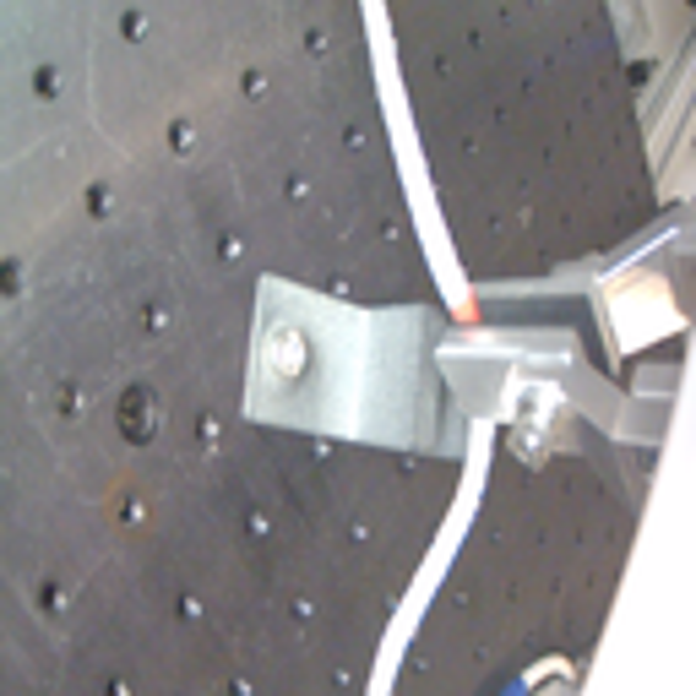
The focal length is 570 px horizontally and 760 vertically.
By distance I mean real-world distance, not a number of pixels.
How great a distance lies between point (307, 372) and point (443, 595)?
85mm

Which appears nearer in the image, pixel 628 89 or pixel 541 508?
pixel 541 508

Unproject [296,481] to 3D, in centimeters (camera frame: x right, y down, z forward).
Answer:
(-1.3, 2.8, 15.5)

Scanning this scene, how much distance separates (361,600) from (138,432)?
7.9 cm

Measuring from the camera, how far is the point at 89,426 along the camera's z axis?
0.121 metres

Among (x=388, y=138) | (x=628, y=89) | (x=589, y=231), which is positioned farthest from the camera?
(x=628, y=89)

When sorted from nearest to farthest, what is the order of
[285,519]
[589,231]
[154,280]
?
1. [154,280]
2. [285,519]
3. [589,231]

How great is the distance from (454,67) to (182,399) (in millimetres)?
132

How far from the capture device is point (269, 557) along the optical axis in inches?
5.91

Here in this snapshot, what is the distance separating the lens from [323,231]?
16.1cm

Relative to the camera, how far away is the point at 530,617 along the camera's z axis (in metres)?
0.227

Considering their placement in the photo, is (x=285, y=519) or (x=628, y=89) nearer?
(x=285, y=519)

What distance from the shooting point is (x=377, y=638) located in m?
0.174

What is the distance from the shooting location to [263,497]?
5.87 inches

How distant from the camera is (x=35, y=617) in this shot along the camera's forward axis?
11.2cm

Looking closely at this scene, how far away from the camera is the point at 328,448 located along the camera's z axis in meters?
0.162

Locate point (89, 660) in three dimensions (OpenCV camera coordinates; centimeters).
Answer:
(-6.0, 5.6, 12.0)

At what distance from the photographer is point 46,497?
0.115m

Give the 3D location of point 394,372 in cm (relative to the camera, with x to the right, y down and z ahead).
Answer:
(1.4, 0.5, 15.3)

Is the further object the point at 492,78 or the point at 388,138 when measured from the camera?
the point at 492,78

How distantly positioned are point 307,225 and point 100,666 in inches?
4.03

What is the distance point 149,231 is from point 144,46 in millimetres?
35

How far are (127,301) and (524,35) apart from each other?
0.613 feet
